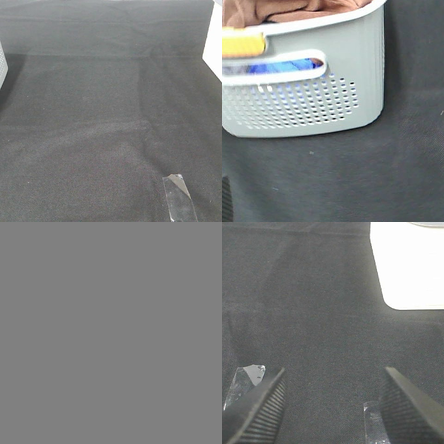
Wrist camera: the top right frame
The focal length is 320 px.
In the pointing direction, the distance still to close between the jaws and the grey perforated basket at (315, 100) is 10.1 in.
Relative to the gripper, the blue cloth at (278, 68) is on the left.
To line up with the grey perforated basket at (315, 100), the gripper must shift left.
